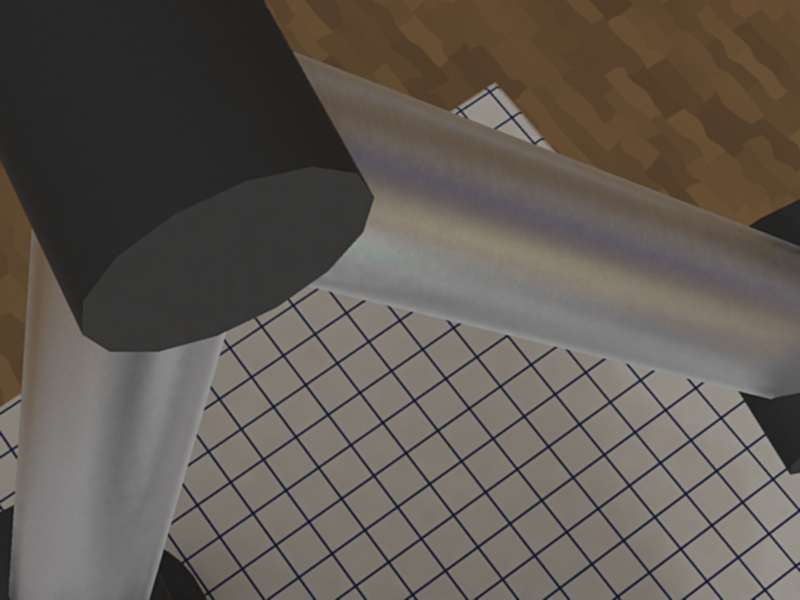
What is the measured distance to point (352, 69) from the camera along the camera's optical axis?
60.86 inches

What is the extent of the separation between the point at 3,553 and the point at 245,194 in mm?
310

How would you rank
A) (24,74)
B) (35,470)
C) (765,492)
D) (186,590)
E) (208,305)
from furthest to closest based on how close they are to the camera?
(765,492) → (186,590) → (35,470) → (208,305) → (24,74)

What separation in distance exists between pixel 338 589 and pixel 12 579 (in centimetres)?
17.5

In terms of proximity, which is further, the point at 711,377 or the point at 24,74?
the point at 711,377

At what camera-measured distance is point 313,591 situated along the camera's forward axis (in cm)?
68.6

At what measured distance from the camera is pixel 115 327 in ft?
1.056

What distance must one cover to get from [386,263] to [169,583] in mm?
327

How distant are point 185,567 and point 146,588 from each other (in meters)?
0.119

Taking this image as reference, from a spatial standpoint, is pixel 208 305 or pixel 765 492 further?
pixel 765 492

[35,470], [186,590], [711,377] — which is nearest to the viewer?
[35,470]

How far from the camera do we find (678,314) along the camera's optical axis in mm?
436

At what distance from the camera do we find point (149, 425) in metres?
0.405

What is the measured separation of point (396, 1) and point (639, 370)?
36.01 inches

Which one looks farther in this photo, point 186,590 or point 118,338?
point 186,590

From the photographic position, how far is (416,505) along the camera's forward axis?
2.293 ft

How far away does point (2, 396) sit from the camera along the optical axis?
56.22 inches

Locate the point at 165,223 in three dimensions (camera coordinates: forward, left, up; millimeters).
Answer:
(294, 42, 14)

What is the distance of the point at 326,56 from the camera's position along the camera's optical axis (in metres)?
1.551

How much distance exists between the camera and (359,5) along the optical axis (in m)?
1.572

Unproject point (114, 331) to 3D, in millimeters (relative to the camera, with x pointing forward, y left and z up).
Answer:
(323, 56, -6)

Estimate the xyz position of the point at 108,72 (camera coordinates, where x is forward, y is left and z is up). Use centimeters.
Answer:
(30.4, 5.3, 4.2)

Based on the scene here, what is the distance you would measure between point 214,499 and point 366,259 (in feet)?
1.194
